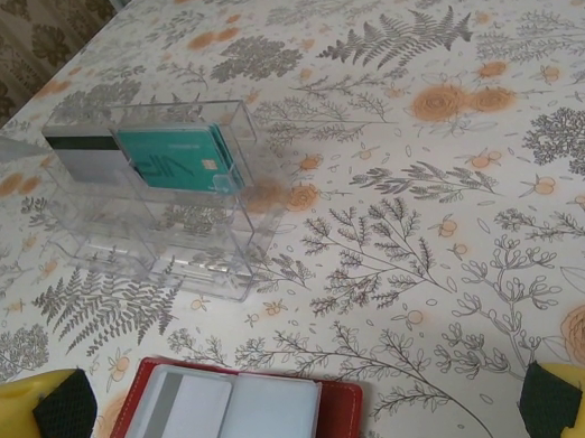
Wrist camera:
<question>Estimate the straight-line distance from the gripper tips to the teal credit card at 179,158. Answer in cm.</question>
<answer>approx 25 cm</answer>
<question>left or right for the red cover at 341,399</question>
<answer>Right for the red cover at 341,399.</answer>
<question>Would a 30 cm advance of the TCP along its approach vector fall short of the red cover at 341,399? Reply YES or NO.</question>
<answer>NO</answer>
